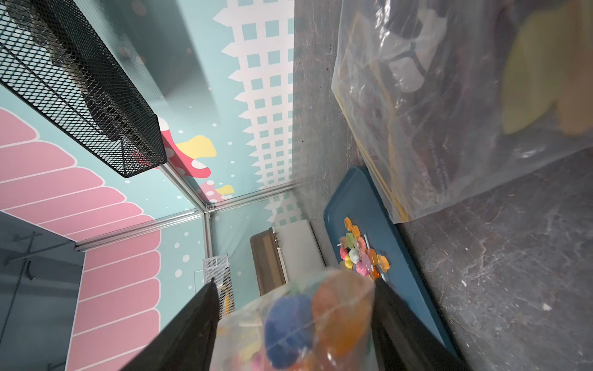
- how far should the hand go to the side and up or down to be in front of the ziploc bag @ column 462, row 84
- right: 0.113 meters; up: 0.079 meters
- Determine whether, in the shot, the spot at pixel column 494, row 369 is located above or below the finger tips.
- below
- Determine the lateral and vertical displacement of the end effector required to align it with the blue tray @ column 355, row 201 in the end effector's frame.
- right: 0.099 meters; down: 0.089 meters
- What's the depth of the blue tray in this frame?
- 0.331 meters
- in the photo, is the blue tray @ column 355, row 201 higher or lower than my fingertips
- higher
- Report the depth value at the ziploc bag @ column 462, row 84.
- 0.138 meters
